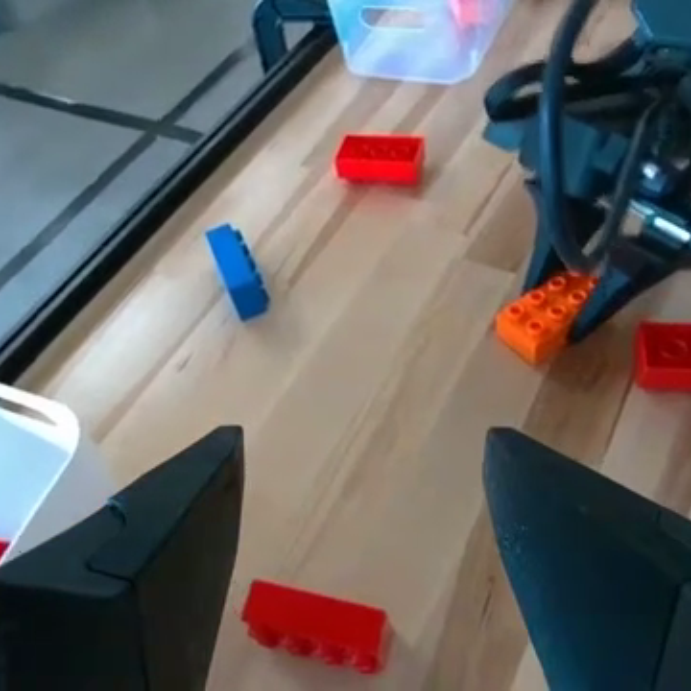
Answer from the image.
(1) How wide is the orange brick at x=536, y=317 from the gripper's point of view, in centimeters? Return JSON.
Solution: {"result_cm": 3.3}
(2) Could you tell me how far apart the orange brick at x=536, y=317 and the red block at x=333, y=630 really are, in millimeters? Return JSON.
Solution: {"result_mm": 204}
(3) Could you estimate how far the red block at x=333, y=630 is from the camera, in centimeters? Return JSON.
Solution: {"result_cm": 27.7}
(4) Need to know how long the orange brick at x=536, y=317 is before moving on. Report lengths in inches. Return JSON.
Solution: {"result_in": 2.2}
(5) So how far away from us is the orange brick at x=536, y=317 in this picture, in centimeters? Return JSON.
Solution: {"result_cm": 35.9}
